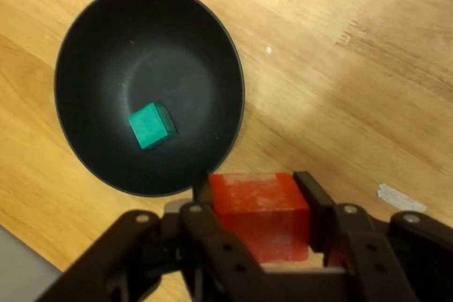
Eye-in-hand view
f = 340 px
Question: Who's closer to the camera, the short whitish tape strip at (401, 199) or the red-orange block at (261, 204)?
Answer: the red-orange block

Question: What's the grasp width for the small teal-green blue block at (150, 125)? Round it.
Answer: 4 centimetres

Question: What's the depth to the black bowl at (186, 82)? Round it.
Answer: 34 centimetres

Question: What's the distance from my viewpoint to the small teal-green blue block at (150, 125)? Round it.
Answer: 33 centimetres

